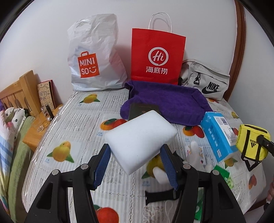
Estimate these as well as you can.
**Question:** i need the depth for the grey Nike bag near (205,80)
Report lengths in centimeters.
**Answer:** About 41.6 cm from the camera.

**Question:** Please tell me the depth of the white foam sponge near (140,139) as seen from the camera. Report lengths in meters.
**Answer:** 0.114 m from the camera.

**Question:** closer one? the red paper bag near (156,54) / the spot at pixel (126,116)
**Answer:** It looks like the spot at pixel (126,116) is nearer.

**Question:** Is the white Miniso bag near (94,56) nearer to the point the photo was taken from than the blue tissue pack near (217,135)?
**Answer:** No.

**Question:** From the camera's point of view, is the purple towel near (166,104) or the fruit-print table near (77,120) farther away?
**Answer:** The purple towel lies farther out.

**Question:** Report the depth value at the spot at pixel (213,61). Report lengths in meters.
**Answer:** 0.461 m.

